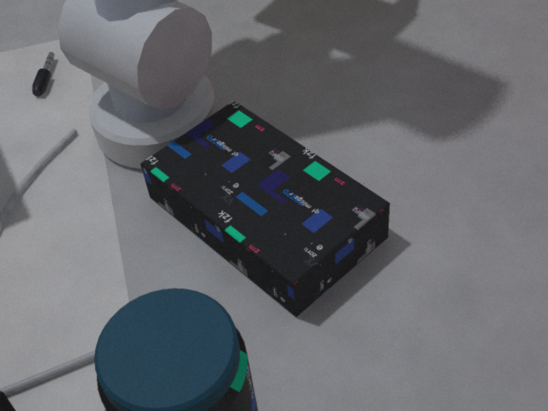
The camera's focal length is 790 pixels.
Using depth, how far is the plug at pixel (43, 76) from the box at pixel (267, 205)? (in centimeters)
Answer: About 29.3 cm
Camera-to-point at (244, 252) range? (in centimeters)
Answer: About 55.2 cm
what is distance of the plug at pixel (43, 76) to the camera
(in centimeters)
Answer: About 73.3 cm
How far does the camera sit from the box at pixel (267, 205)? (in centimeters)
Answer: About 56.8 cm
In this image, is the point at (357, 56) over 35 cm away from the camera? True or false?
Answer: True
Report the point-to-point distance between the point at (357, 56) and the point at (195, 396). (in centimeters)
Answer: About 44.6 cm
What depth does the camera see the point at (112, 339) at? (in centimeters)
Answer: About 39.8 cm
I want to know how far the point at (195, 396) is from the camera. (in centimeters)
Answer: About 37.3 cm
